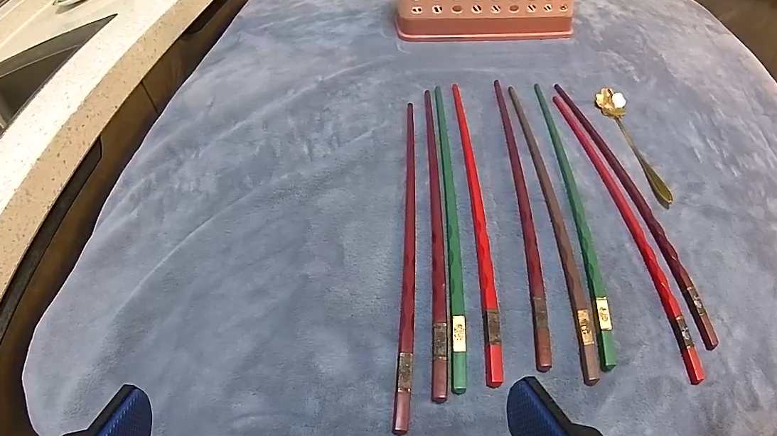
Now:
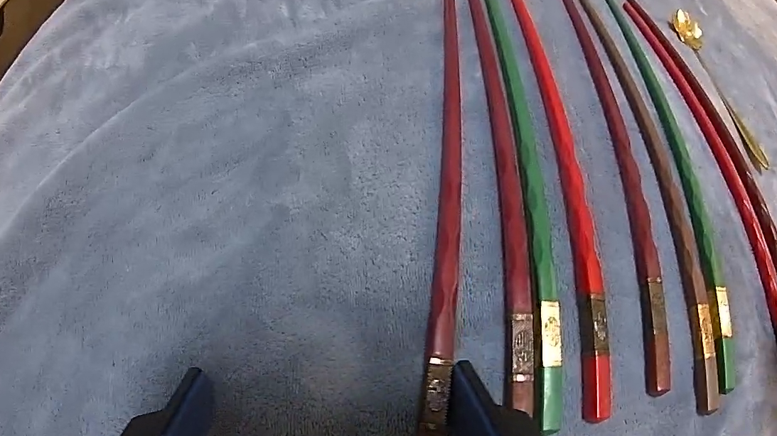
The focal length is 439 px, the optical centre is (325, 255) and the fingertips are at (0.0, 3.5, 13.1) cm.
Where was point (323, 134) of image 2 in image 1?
[328, 232]
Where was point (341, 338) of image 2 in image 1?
[337, 340]
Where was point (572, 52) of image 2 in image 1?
[498, 152]
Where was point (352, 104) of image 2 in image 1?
[346, 212]
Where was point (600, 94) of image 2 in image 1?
[515, 180]
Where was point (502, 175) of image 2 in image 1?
[435, 246]
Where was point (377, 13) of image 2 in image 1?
[362, 148]
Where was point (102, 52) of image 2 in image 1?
[186, 179]
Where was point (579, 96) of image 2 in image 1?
[497, 185]
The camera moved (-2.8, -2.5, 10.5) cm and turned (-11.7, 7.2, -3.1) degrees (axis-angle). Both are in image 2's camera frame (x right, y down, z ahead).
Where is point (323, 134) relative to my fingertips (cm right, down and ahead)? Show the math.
Match in image 1: (328, 232)
Lens distortion: small
Without the rotation = (328, 232) rotated by (11.7, -7.2, 3.1) degrees = (275, 138)
Parallax in x = 275 - 323 = -48 px
Pixels from centre = 275 - 325 = -50 px
Depth = (focal length × move right - pixels from centre × move ahead) / parallax = (439 × (-2.8) - (-50) × 10.5) / (-48) = (-1229.2 - (-525)) / (-48) = -704.2 / (-48) = 14.7 cm
Right of the camera ≈ -0.1 cm
Down from the camera ≈ -4.2 cm
Offset = (right, down, depth) - fingertips = (-0.1, -4.2, 14.7) - (0.0, 3.5, 13.1) = (-0.1, -7.7, 1.6) cm
Would closing now pinch that exact spot? no
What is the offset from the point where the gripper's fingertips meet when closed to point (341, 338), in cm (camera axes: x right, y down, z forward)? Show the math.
Match in image 1: (337, 340)
Lens distortion: small
Without the rotation = (337, 340) rotated by (11.7, -7.2, 3.1) degrees = (280, 248)
Parallax in y = 248 - 338 = -90 px
Pixels from centre = 248 - 255 = -7 px
Depth = (focal length × move down - pixels from centre × move ahead) / parallax = (439 × (-2.5) - (-7) × 10.5) / (-90) = (-1097.5 - (-73.5)) / (-90) = -1024 / (-90) = 11.4 cm
Right of the camera = (x - centre x) × depth / focal length = (341 - 325) × 11.4 / 439 = 0.4 cm
Down from the camera = (y - centre y) × depth / focal length = (338 - 255) × 11.4 / 439 = 2.2 cm
Offset = (right, down, depth) - fingertips = (0.4, 2.2, 11.4) - (0.0, 3.5, 13.1) = (0.4, -1.3, -1.7) cm
Would closing now pinch that exact spot? maybe
